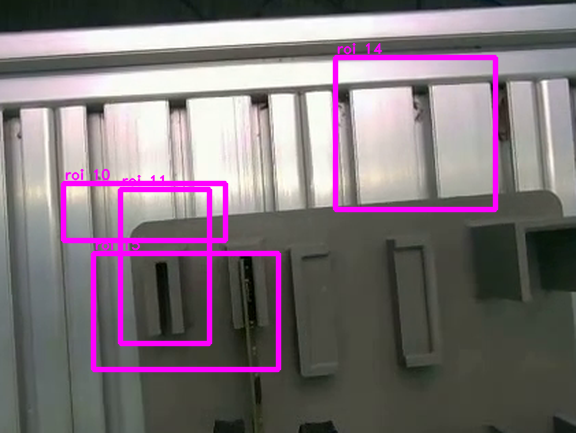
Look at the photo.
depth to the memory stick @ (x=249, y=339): 23.0 centimetres
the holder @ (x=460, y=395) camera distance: 25.8 centimetres
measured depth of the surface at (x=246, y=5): 112.3 centimetres
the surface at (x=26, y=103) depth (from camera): 25.3 centimetres
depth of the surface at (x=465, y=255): 26.3 centimetres
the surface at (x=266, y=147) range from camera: 26.7 centimetres
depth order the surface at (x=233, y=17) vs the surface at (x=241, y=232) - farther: the surface at (x=233, y=17)
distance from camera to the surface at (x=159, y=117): 26.0 centimetres
